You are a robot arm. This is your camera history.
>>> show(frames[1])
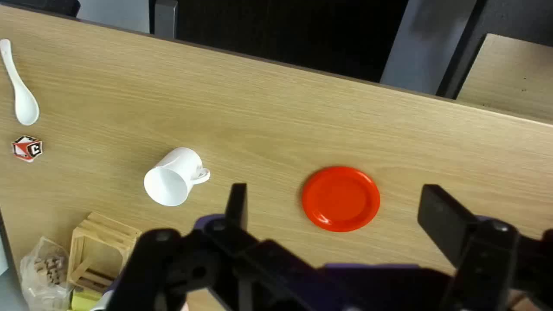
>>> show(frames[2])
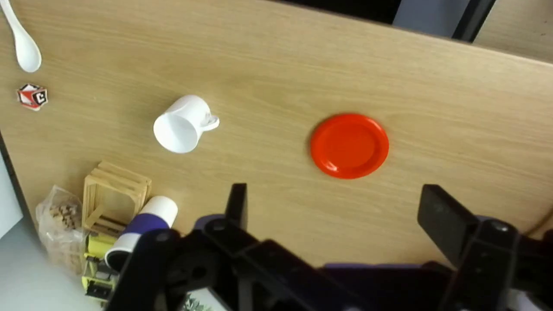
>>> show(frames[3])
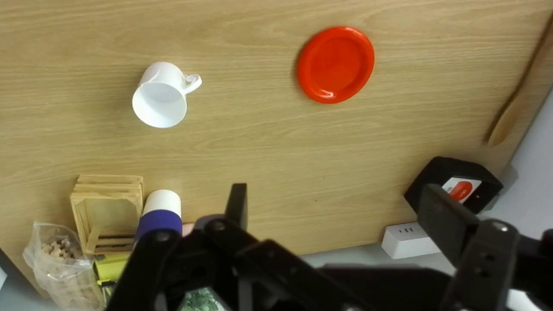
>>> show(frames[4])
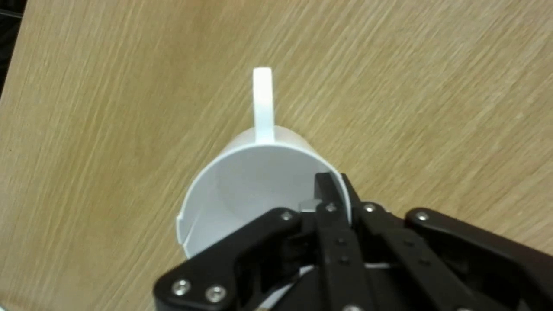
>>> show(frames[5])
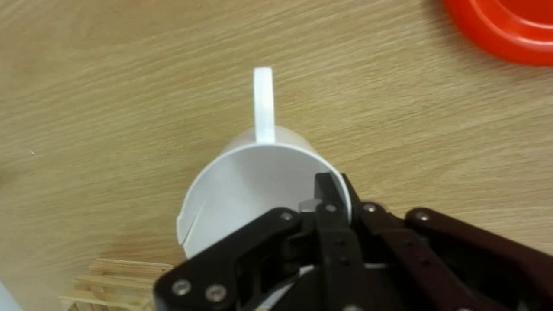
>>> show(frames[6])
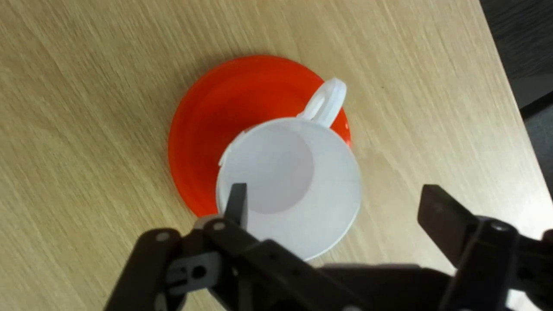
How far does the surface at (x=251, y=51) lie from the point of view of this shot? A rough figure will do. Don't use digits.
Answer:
twenty-two centimetres
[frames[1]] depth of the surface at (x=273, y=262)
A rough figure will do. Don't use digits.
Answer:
nine centimetres
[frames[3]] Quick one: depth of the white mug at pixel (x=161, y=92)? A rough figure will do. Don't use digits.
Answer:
forty-four centimetres
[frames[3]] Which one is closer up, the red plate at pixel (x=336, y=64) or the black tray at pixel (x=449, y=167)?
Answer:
the red plate
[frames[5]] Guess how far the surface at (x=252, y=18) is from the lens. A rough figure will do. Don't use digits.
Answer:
twenty-two centimetres
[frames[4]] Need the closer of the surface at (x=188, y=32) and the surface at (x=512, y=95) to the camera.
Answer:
the surface at (x=512, y=95)
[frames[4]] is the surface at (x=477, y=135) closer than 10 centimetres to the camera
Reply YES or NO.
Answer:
NO
